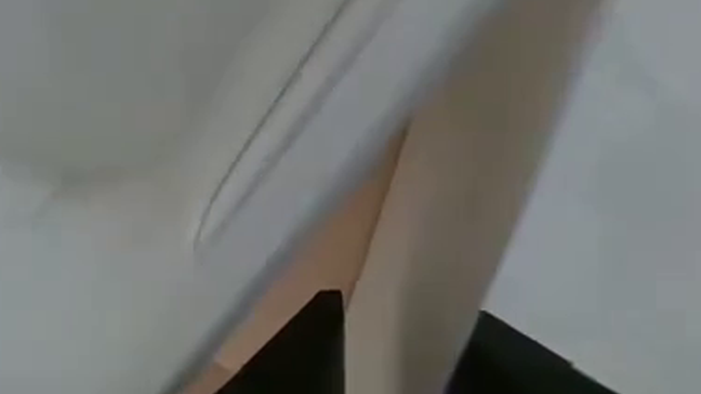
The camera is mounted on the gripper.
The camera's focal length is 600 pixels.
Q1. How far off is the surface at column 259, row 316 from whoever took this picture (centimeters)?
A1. 16.0 centimeters

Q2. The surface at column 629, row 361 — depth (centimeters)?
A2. 17.3 centimeters

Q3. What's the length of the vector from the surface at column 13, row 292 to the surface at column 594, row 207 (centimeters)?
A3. 15.1 centimeters

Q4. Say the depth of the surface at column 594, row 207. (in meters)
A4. 0.153 meters

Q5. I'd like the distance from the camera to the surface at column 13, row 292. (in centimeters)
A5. 15.4 centimeters

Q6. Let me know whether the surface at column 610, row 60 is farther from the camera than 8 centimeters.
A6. yes

